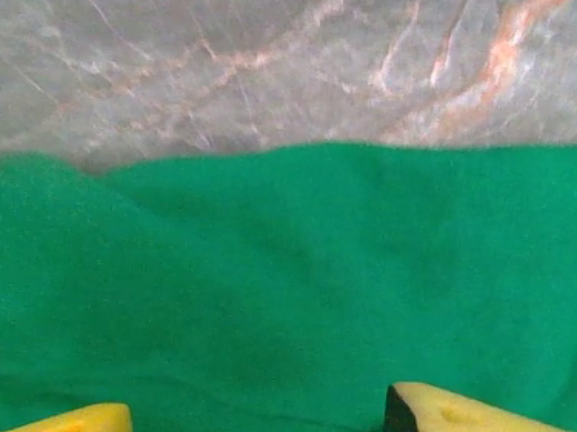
(1) how far behind the spot at pixel (406, 428), depth-wise, is the spot at pixel (573, 400)? Use mm.
Solution: Roughly 64 mm
(2) how far behind the green t-shirt at (226, 268), depth-wise, is the spot at pixel (400, 109)? Use mm.
Solution: Roughly 23 mm
(3) So how far is the spot at pixel (414, 252) from the green t-shirt at (226, 268)? Use mm.
Solution: Roughly 45 mm
(4) depth of the spot at pixel (437, 222)
Use mm.
Solution: Roughly 142 mm
(5) which one closer to camera, the spot at pixel (105, 228) or the spot at pixel (414, 252)?
Solution: The spot at pixel (105, 228)
(6) depth of the spot at pixel (362, 202)
Use mm.
Solution: Roughly 138 mm
